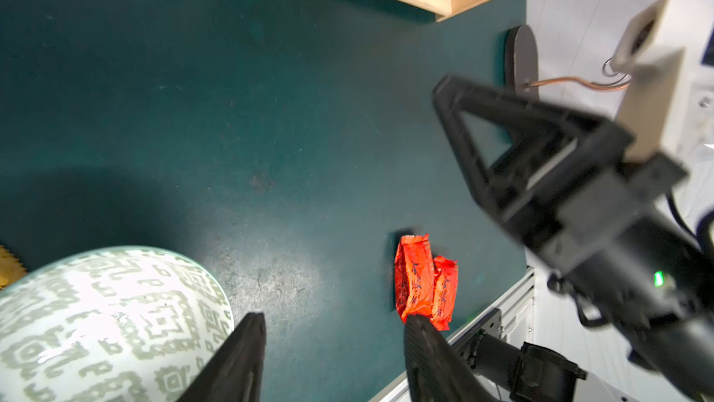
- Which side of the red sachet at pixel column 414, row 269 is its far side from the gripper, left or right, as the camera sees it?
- right
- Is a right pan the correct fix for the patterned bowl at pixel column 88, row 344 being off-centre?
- no
